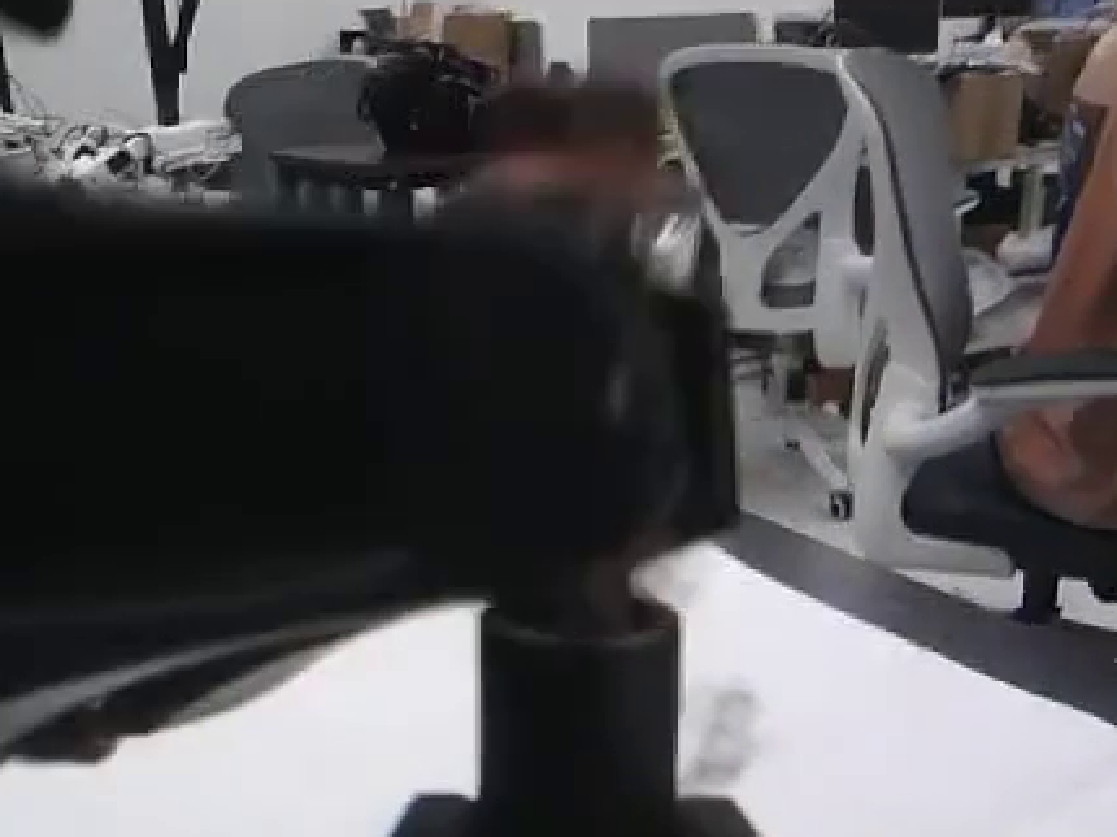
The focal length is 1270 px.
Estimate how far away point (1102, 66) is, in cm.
158.0
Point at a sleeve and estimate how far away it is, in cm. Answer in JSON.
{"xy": [575, 786], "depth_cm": 10.6}
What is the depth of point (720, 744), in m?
0.59
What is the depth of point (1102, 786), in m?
0.55
